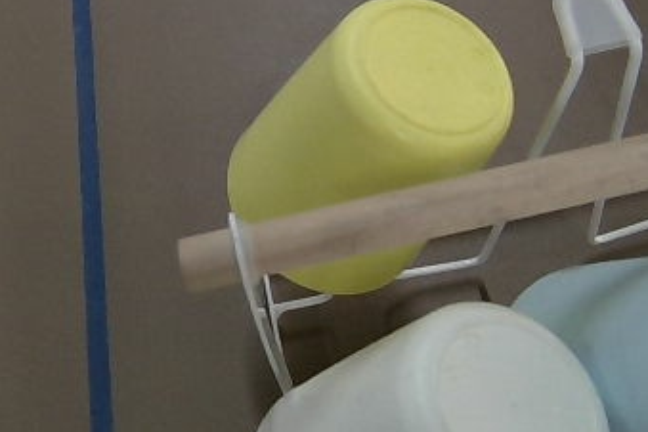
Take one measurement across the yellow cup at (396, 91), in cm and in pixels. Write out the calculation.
Actual size: about 8.3 cm
Endpoints: (251, 125), (504, 66)
Apparent size = sqrt((504 - 251)^2 + (125 - 66)^2) = 260 px
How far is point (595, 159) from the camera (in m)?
0.211
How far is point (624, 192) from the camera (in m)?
0.212
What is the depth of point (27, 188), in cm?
43.4
